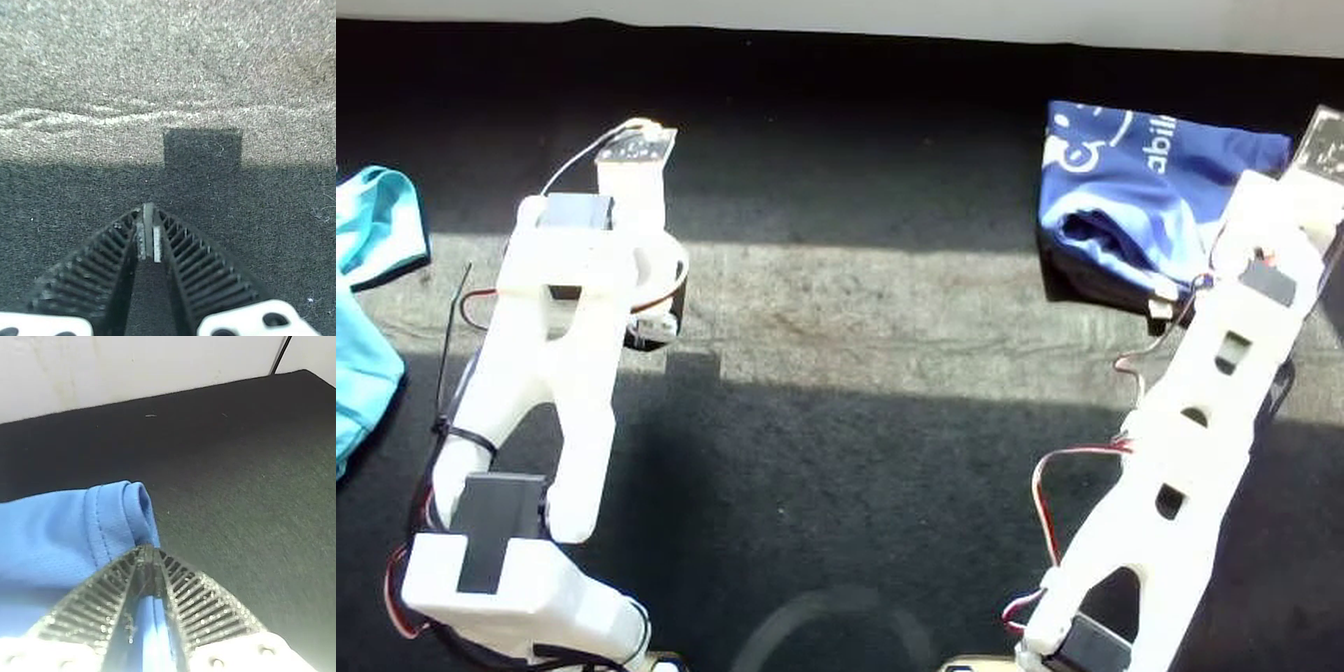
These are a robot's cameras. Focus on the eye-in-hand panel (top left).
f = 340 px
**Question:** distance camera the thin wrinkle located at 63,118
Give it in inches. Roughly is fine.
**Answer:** 6

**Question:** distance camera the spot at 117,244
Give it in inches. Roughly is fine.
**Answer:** 4

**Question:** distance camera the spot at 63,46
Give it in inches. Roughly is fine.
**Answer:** 6

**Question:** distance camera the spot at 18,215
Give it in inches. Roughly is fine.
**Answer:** 7

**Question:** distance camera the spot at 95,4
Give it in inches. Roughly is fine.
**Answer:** 6

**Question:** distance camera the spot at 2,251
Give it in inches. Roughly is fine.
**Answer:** 7

